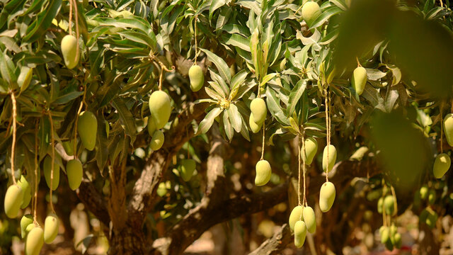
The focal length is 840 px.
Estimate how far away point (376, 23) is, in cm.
136.9
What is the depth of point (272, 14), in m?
2.91
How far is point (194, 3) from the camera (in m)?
2.96
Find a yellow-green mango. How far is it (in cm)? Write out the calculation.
Position in the image: (160, 108)
Endpoints: (158, 91), (161, 127)
Span in the image = sqrt((161 - 158)^2 + (127 - 91)^2) = 36 px
Physical span ≈ 11.0 cm
Depth = focal length * physical span / span in the image = 840 * 11.0 / 36 = 256.7 cm
